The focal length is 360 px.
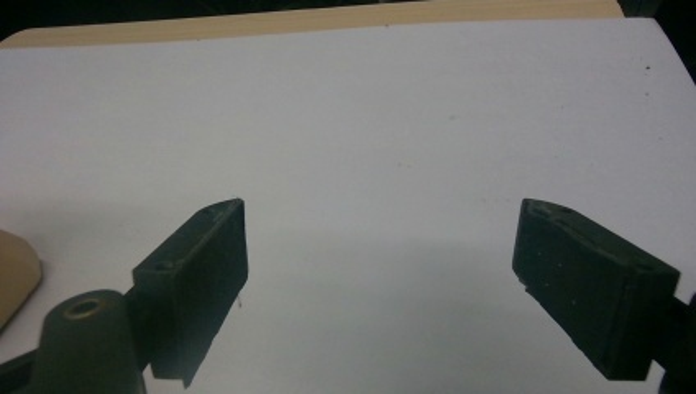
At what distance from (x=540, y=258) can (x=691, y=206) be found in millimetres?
143

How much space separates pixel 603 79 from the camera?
8.90 inches

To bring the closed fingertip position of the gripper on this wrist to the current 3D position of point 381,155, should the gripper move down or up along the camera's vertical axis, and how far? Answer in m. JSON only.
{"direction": "up", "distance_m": 0.032}

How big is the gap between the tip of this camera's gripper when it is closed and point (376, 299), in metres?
0.066

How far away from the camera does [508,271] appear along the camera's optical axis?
0.528 ft

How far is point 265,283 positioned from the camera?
179 mm

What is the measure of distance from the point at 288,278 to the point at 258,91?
0.172 meters

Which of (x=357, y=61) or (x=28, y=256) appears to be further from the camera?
(x=357, y=61)

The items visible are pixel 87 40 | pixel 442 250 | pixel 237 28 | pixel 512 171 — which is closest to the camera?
pixel 442 250

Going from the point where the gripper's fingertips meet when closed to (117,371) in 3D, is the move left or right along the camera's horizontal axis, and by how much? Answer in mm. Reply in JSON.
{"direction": "left", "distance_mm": 39}

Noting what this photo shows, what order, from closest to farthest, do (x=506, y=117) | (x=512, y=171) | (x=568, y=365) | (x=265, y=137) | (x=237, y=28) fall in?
(x=568, y=365)
(x=512, y=171)
(x=506, y=117)
(x=265, y=137)
(x=237, y=28)

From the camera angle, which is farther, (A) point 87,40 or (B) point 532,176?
(A) point 87,40

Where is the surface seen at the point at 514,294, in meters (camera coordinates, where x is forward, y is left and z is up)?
(0.154, -0.072, -0.043)

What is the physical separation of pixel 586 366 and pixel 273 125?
0.221m

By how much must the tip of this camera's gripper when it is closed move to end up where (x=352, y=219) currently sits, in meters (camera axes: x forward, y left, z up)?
(0.081, 0.006, -0.006)

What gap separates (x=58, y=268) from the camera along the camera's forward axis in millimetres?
209

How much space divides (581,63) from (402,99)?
12.2 centimetres

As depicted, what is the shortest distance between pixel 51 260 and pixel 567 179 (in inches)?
11.76

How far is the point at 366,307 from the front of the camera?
0.162m

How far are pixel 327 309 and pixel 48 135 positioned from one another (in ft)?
1.001

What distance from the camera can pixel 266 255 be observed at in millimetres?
189

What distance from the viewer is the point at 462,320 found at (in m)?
0.151

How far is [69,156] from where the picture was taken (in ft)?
0.916

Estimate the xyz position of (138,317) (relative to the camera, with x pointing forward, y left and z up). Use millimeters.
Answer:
(63, 37, -22)

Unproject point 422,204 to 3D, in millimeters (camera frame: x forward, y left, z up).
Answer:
(191, -40, -4)

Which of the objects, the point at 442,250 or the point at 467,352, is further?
the point at 442,250

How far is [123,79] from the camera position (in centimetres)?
34.5
